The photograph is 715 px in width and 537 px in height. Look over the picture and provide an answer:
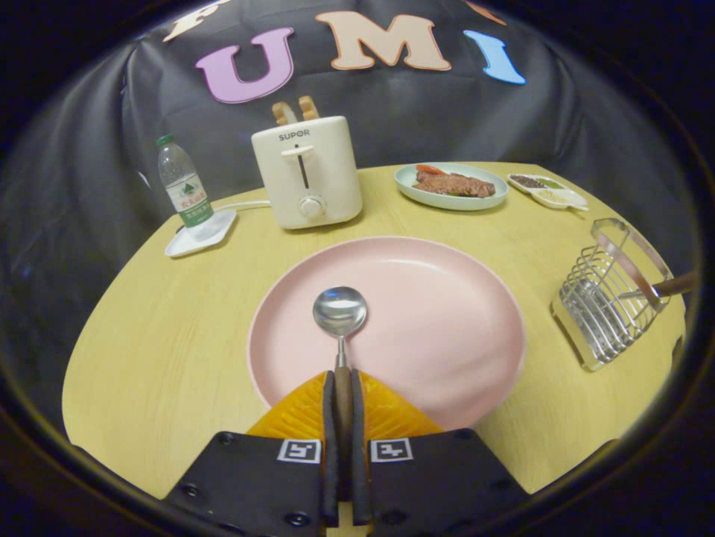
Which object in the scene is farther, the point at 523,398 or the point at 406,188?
the point at 406,188

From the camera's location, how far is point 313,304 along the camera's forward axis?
208mm

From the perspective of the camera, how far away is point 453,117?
0.542m

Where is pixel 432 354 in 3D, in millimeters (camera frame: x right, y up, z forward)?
(56, -72, 165)

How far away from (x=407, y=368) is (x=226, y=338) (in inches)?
6.56

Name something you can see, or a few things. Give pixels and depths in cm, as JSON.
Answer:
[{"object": "pink plate", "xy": [445, 328], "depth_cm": 18.2}, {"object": "worktop", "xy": [161, 350], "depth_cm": 18.1}]

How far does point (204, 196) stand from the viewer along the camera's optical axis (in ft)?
1.146

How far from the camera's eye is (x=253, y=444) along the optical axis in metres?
0.055

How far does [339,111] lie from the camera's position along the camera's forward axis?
0.533 meters

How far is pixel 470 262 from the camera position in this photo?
0.689ft

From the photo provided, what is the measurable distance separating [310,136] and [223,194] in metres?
0.562

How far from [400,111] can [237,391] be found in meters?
0.758

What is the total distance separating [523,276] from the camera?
22.4 cm

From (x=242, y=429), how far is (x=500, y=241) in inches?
14.06

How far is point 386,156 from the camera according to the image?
63.8 cm

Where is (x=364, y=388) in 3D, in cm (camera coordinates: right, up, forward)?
(0.4, -7.3, 11.5)

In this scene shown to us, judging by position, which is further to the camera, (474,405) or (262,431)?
(474,405)

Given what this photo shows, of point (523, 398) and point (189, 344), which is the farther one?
point (189, 344)
